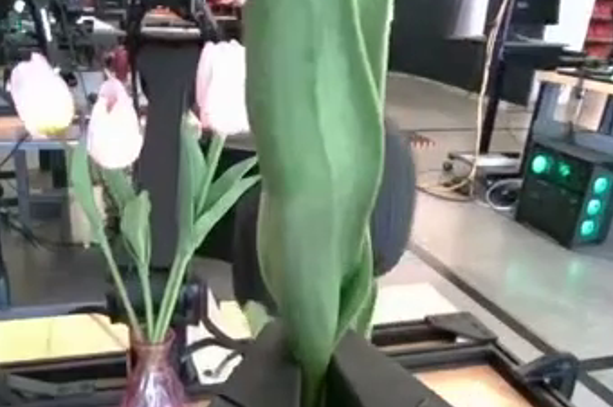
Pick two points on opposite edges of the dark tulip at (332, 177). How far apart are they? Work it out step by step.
Physical size: about 1.8 cm
Opposite edges: (262, 177), (381, 177)
Size in the image = 381 - 262 = 119 px
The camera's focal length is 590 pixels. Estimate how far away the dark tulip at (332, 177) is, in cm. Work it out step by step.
Depth = focal length * physical size / size in the image = 590 * 1.8 / 119 = 8.9 cm
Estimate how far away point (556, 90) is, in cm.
349.1
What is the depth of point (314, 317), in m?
0.093
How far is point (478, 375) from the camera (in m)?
0.632
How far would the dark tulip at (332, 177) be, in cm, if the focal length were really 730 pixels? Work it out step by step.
Depth = focal length * physical size / size in the image = 730 * 1.8 / 119 = 11.0 cm
